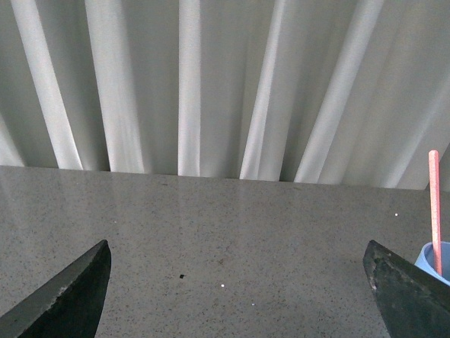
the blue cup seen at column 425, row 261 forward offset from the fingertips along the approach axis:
168 millimetres
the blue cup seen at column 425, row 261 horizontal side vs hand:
right
